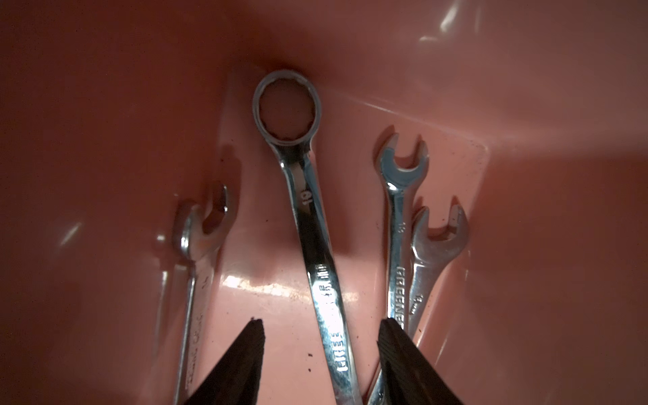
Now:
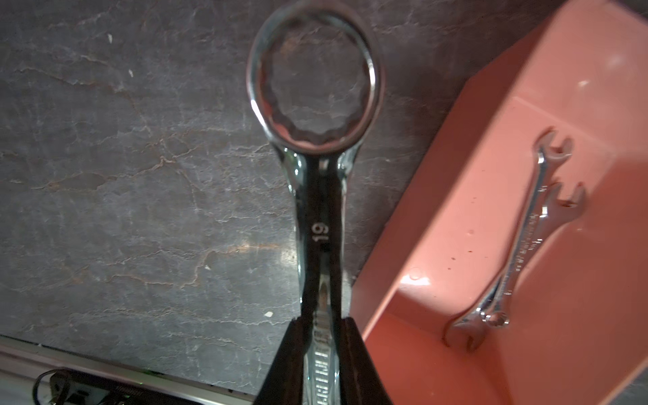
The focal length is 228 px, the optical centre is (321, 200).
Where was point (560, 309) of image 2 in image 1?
out of view
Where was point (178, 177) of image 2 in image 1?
out of view
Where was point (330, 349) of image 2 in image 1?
moved
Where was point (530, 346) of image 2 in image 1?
out of view
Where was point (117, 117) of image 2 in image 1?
out of view
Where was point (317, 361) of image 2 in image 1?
moved
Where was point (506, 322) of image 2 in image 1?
out of view
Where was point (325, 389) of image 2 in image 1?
moved
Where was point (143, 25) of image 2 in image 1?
out of view
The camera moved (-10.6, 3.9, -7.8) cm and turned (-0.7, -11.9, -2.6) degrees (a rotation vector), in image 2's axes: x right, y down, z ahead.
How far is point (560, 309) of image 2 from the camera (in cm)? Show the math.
Same point in image 1: out of view, so can't triangulate
Depth by eye: about 17.7 cm
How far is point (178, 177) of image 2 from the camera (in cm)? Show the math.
Same point in image 1: out of view, so can't triangulate
Depth by eye: about 21.9 cm
